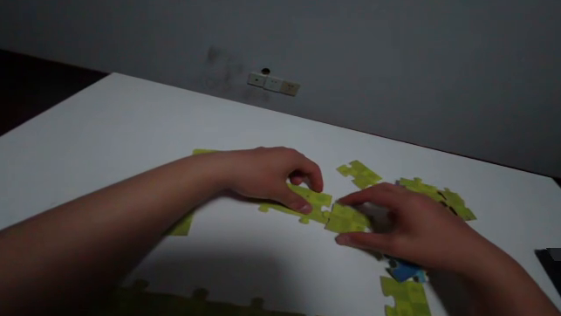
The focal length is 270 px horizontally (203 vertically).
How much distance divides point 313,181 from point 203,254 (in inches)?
6.73

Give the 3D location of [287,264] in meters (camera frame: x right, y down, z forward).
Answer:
(0.007, 0.144, 0.275)

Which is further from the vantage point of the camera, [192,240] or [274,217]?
[274,217]

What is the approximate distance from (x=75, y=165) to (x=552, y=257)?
63.1cm

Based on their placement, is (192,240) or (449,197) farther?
(449,197)

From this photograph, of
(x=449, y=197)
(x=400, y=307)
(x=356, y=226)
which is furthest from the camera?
(x=449, y=197)

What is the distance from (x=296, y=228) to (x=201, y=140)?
20.7 cm

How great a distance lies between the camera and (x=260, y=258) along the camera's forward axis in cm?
27.3

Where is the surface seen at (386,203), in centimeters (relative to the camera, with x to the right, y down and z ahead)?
(11.8, 6.7, 29.9)

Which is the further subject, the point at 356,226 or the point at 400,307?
the point at 356,226

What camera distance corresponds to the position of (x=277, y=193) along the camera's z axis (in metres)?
0.292

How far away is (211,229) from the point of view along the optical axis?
290 mm

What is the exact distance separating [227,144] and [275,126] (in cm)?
9.2

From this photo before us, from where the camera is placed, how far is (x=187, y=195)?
228 millimetres

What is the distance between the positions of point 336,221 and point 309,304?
0.390 ft

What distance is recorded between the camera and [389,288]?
279mm

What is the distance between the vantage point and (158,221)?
224 millimetres

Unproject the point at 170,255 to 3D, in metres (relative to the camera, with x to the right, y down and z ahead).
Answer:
(-0.107, 0.125, 0.260)

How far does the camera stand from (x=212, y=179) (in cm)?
24.1

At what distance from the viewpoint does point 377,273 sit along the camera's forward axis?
29.1 centimetres

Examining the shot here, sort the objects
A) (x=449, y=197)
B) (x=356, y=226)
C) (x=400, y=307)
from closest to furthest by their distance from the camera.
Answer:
(x=400, y=307) → (x=356, y=226) → (x=449, y=197)

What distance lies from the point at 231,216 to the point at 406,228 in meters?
0.189

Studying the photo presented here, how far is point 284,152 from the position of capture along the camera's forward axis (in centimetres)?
29.9
